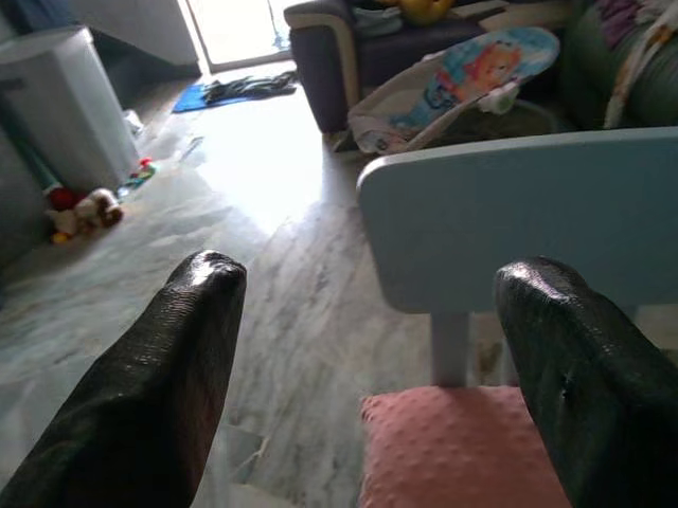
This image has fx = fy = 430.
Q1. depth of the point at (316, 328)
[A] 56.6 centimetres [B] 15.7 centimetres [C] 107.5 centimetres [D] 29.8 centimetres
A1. [C]

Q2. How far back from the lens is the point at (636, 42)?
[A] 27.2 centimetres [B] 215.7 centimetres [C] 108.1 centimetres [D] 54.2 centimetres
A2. [C]

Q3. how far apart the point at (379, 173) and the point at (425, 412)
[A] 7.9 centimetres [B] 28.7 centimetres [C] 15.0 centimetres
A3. [B]

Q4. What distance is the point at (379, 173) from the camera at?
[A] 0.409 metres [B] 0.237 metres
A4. [A]

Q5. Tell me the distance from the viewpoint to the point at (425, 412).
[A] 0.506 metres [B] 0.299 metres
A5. [A]

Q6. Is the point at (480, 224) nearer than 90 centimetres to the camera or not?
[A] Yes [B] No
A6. [A]

